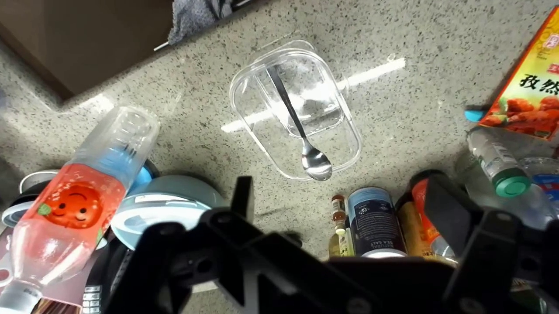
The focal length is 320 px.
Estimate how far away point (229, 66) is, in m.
0.45
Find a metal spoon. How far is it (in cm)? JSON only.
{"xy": [317, 165], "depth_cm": 45.6}
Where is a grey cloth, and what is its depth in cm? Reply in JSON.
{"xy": [197, 13], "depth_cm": 48.0}
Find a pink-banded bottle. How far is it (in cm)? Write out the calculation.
Pixel: (61, 228)
Endpoints: (42, 192), (104, 231)
Size in pixels = √((104 - 42)² + (231 - 192)²) = 73 px
Physical size ≈ 8.0 cm
Depth = focal length × physical size / size in pixels = 320 × 8.0 / 73 = 35.1 cm
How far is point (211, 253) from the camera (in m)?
0.11
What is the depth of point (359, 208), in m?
0.57
